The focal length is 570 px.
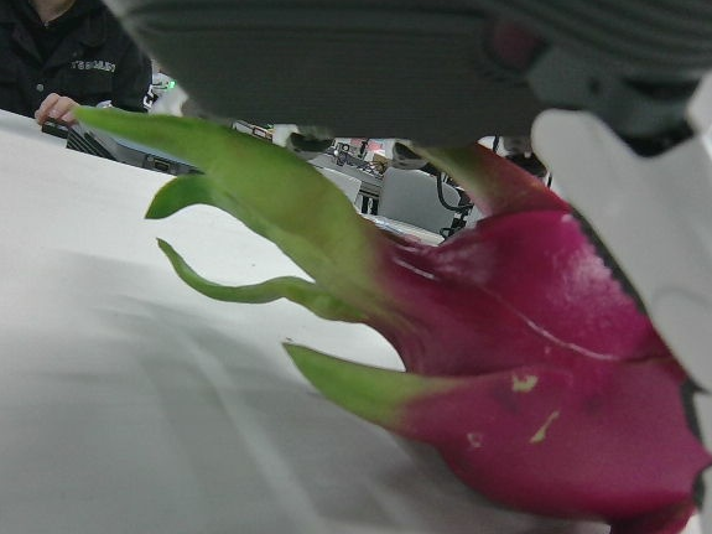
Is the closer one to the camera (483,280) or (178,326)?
(483,280)

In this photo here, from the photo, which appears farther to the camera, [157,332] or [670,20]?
[157,332]

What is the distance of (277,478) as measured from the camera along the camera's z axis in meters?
0.156

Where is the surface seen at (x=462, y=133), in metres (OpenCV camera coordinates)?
(0.018, -0.023, 0.098)

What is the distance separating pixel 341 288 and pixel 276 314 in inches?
4.74

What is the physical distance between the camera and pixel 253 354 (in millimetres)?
226

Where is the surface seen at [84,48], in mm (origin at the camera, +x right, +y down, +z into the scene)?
(-594, -478, 1259)

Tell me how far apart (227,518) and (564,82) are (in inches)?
4.64

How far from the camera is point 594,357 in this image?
13.8 centimetres

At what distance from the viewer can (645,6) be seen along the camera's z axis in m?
0.060

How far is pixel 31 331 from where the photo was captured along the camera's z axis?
0.604ft

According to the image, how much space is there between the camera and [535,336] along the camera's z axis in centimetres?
14.3

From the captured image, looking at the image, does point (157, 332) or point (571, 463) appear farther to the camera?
point (157, 332)

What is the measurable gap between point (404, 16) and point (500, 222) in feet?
0.323

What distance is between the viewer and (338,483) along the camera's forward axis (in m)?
0.164

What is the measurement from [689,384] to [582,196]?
35 mm

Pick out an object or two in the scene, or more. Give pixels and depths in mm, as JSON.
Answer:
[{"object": "fruit", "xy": [541, 387], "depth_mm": 137}]

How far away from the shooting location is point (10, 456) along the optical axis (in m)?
0.129
